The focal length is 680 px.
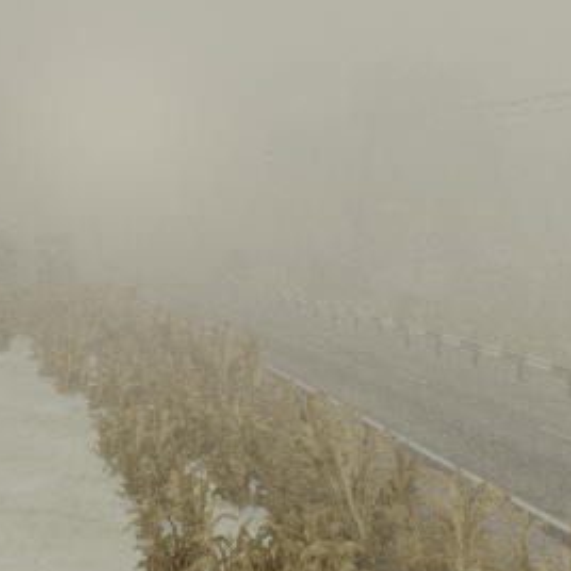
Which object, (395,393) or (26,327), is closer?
(395,393)

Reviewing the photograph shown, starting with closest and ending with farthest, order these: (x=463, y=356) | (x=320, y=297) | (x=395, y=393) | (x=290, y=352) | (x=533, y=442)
(x=533, y=442) < (x=395, y=393) < (x=290, y=352) < (x=463, y=356) < (x=320, y=297)

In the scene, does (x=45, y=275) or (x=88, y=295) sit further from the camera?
(x=45, y=275)

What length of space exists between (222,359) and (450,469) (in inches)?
222

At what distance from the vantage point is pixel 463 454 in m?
15.2

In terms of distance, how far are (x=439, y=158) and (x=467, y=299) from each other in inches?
434

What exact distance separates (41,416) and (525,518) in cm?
1155

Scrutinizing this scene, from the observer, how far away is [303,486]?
40.7 feet

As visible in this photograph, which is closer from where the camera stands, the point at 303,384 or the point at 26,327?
the point at 303,384

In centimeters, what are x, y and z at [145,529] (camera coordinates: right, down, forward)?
(-219, 369, 1058)

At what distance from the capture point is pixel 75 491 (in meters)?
13.3

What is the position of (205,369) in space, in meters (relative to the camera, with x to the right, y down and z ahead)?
(-2.12, 2.10, 17.52)

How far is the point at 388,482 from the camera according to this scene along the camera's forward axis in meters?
11.5

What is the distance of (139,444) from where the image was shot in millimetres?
12005

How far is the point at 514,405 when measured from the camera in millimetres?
19593

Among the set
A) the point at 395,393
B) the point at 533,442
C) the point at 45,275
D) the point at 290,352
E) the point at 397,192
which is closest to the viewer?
the point at 533,442

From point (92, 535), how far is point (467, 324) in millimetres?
19563

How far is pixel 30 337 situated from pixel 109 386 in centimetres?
1069

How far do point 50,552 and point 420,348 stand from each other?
20831 millimetres

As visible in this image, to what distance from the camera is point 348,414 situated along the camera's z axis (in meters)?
17.7

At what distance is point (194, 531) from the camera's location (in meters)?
9.75
